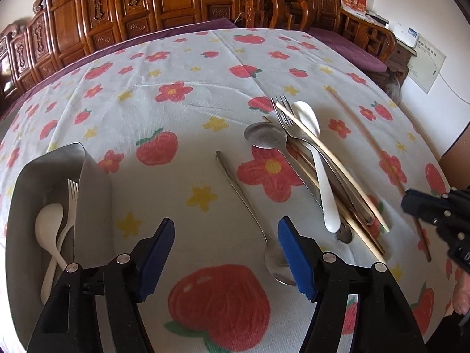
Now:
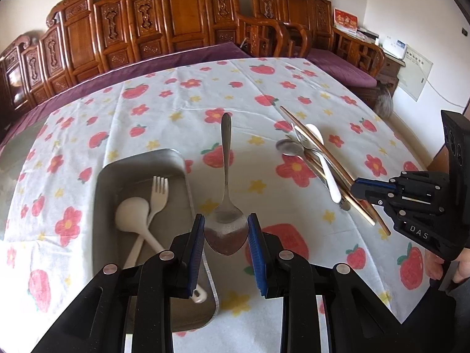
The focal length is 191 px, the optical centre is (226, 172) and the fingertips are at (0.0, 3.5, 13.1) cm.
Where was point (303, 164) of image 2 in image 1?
[285, 163]
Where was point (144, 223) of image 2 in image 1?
[53, 239]
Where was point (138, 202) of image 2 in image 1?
[53, 212]
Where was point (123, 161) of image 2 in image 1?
[41, 159]
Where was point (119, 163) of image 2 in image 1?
[37, 161]
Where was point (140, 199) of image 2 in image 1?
[59, 207]
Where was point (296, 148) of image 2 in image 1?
[275, 137]
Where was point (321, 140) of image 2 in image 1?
[317, 126]
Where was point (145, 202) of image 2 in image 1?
[61, 211]
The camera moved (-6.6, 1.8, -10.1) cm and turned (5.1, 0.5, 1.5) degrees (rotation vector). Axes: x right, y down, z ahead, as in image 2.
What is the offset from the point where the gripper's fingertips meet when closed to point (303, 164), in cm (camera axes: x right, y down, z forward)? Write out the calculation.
Same point in image 1: (285, 163)
Lens distortion: too large to triangulate
Depth by eye ~ 29.2 cm
Right of the camera ~ 12.5 cm
Down from the camera ~ -1.1 cm
Offset = (right, down, depth) - fingertips = (12.5, -1.1, 29.2) - (0.0, 3.5, 13.1) = (12.5, -4.6, 16.1) cm
If I closed now, would that point be between the fingertips? no
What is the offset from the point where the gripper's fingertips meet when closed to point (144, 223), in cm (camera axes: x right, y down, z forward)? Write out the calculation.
Same point in image 1: (53, 239)
Lens distortion: too large to triangulate
Depth by eye ~ 21.0 cm
Right of the camera ~ -10.0 cm
Down from the camera ~ 6.3 cm
Offset = (right, down, depth) - fingertips = (-10.0, 6.3, 21.0) - (0.0, 3.5, 13.1) = (-10.0, 2.8, 7.9) cm
If I closed now, would that point be between the fingertips? no
